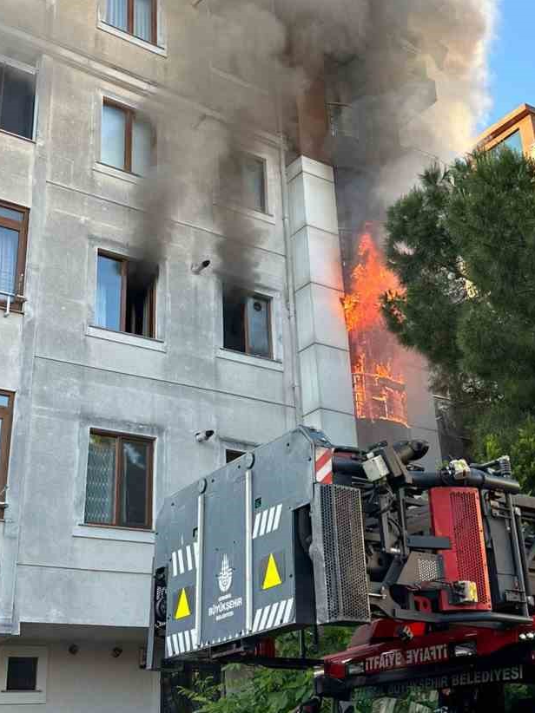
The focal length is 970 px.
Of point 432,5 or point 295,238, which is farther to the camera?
point 432,5

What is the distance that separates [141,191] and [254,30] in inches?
184

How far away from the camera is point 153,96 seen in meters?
16.3

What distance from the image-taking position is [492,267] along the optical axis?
1223cm

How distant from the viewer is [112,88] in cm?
1599

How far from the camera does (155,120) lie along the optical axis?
16.3m

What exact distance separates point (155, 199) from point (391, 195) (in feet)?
18.7

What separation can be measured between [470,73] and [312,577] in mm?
17963

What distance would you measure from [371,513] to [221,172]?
42.8ft

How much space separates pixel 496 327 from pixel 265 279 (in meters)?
5.58

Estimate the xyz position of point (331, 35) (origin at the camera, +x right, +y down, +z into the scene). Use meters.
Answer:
(1.31, -6.61, 19.40)

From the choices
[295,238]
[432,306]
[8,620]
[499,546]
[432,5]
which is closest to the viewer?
[499,546]

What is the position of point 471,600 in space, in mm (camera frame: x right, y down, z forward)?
(977, 1164, 4697)

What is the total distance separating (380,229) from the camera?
733 inches

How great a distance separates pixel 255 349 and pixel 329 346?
4.17 ft

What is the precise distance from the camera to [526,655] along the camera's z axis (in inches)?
194

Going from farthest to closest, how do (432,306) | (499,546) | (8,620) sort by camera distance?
(432,306)
(8,620)
(499,546)

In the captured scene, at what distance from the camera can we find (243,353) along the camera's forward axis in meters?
16.0

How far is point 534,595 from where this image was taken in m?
5.60

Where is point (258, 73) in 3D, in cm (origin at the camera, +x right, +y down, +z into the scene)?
(-17, -539, 1802)

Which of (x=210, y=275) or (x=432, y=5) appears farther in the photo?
(x=432, y=5)

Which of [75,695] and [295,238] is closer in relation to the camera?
[75,695]

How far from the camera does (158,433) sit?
1429 centimetres
